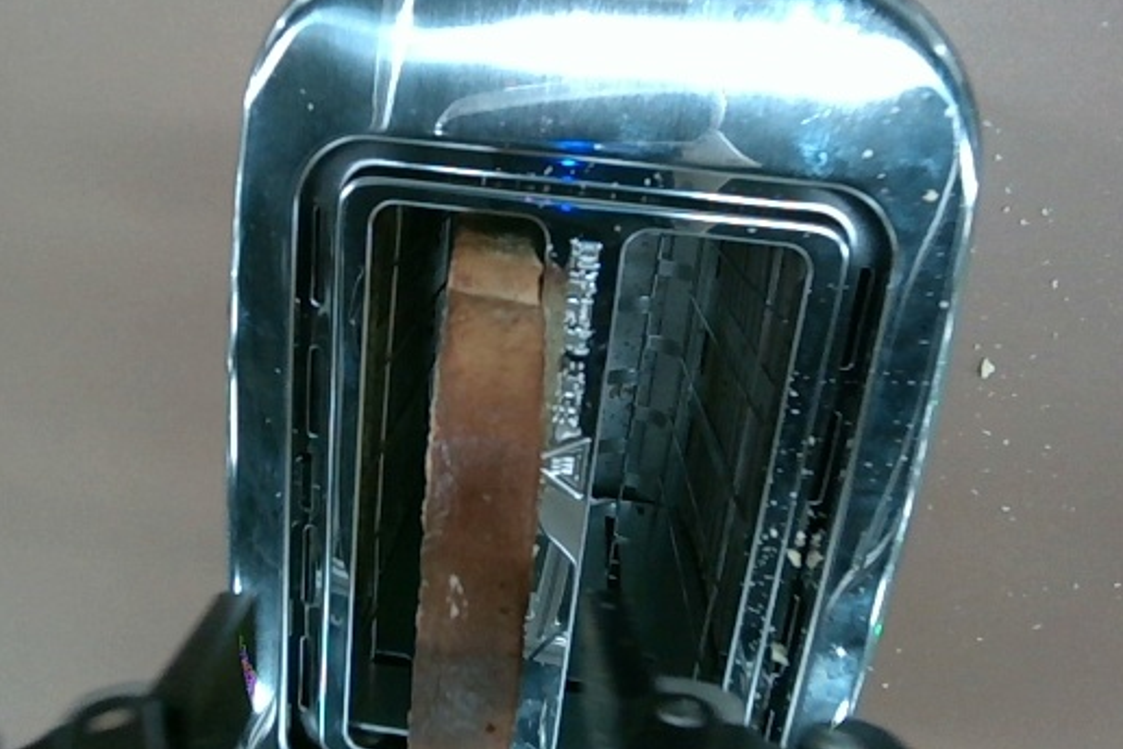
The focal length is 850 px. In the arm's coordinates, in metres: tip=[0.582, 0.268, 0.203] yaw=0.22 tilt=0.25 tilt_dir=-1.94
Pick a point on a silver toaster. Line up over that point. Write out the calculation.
Silver toaster: at (595, 18)
Going straight down, the gripper lands at: (420, 628)
Error right in the picture ≈ 0.031 m
Error up in the picture ≈ 0.113 m
Picture right, in the arm's axes = (cos(yaw), sin(yaw)) = (cos(0.22), sin(0.22)) = (0.976, 0.218)
Picture up, in the arm's axes = (-sin(yaw), cos(yaw)) = (-0.218, 0.976)
Move = error right × picture right + error up × picture up = 0.031 × (0.976, 0.218) + 0.113 × (-0.218, 0.976) = (0.006, 0.117) m
Goal = tip + move = (0.582, 0.268) + (0.006, 0.117) = (0.588, 0.385) m
Length of the move = √(0.006² + 0.117²) = 0.117 m
Lined up already (within 0.02 m)? 0.117 ≥ 0.02, so no
